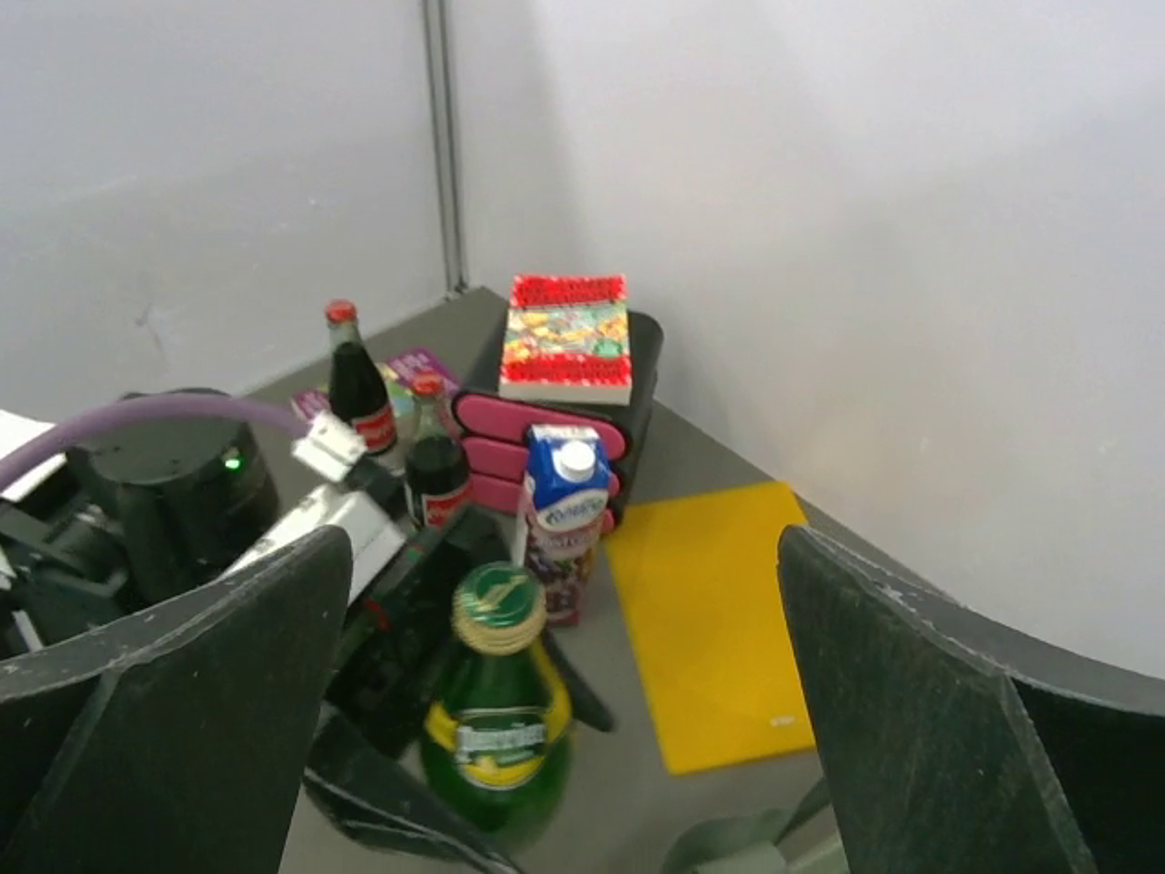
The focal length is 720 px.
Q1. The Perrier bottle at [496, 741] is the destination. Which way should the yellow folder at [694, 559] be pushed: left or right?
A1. left

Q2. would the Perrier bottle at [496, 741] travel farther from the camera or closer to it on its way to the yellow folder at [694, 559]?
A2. farther

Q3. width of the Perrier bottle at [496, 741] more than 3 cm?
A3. Yes

